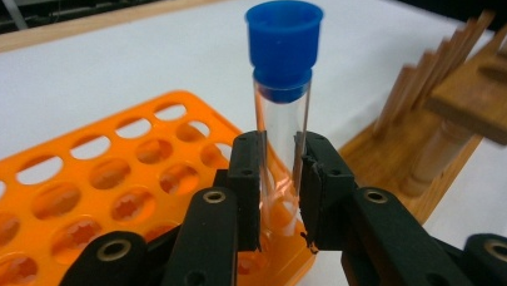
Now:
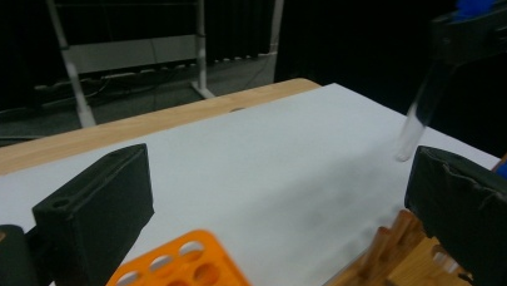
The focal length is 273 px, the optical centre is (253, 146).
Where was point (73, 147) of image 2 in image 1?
[8, 48]
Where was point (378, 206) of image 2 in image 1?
[382, 83]
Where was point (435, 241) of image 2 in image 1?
[478, 64]
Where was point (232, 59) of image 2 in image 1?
out of view
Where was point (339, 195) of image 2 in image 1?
[339, 75]
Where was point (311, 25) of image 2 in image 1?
out of view
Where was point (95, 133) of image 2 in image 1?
[38, 35]
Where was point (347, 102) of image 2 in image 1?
out of view
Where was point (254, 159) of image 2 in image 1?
[237, 47]
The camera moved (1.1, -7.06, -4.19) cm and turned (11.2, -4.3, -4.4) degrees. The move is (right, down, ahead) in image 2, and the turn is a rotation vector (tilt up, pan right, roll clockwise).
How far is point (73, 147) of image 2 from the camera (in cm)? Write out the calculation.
Same point in image 1: (8, 48)
Lens distortion: small
Corrected for the turn = (8, 48) rotated by (-11.2, 4.3, 4.4) degrees = (59, 93)
Disparity in y = 93 - 147 = -54 px
Pixels from centre = 93 - 146 = -53 px
Depth = (focal length * move down - pixels from centre * move ahead) / disparity = (273 * (-7.06) - (-53) * (-4.19)) / (-54) = (-1927.38 - 222.07) / (-54) = -2149.45 / (-54) = 39.8 cm
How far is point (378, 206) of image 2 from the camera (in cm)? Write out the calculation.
Same point in image 1: (382, 83)
Lens distortion: small
Corrected for the turn = (382, 83) rotated by (-11.2, 4.3, 4.4) degrees = (407, 147)
Disparity in y = 147 - 206 = -59 px
Pixels from centre = 147 - 146 = 1 px
Depth = (focal length * move down - pixels from centre * move ahead) / disparity = (273 * (-7.06) - 1 * (-4.19)) / (-59) = (-1927.38 - (-4.19)) / (-59) = -1923.19 / (-59) = 32.6 cm
